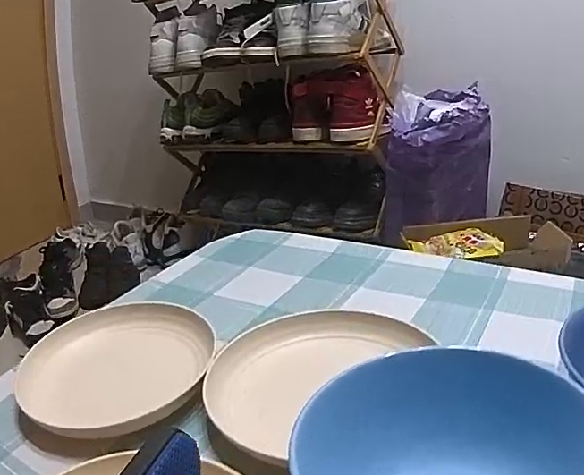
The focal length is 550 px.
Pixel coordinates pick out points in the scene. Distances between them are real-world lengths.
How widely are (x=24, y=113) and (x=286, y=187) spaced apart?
1275 mm

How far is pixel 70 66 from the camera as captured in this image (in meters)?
2.160

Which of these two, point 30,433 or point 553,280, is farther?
point 553,280

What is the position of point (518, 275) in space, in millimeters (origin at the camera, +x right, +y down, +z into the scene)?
(258, 43, 591)

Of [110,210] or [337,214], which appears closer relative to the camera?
[337,214]

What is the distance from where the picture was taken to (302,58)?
3.998 ft

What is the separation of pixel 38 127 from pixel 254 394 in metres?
2.035

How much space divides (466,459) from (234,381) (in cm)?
20.9

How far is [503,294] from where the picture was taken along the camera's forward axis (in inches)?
21.92

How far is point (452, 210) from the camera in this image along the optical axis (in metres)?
1.173

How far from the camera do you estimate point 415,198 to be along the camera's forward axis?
1.139 meters

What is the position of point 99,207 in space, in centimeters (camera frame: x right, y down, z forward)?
(-87.0, -14.4, 236.0)

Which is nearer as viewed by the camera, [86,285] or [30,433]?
[30,433]

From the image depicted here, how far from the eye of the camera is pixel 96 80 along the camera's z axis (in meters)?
2.115

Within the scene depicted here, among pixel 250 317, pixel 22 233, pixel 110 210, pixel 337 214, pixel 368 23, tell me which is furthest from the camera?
pixel 110 210

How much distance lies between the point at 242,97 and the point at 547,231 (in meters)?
0.880

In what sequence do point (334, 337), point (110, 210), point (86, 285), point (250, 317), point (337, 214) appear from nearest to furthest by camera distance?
point (334, 337) < point (250, 317) < point (337, 214) < point (86, 285) < point (110, 210)

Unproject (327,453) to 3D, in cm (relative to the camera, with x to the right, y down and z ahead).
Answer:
(1.6, 11.9, 28.9)

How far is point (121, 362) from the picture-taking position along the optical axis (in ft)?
1.624

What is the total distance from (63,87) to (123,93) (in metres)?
0.355

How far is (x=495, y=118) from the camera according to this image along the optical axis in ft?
4.231

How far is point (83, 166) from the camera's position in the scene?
232.5 cm

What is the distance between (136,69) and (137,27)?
159 millimetres
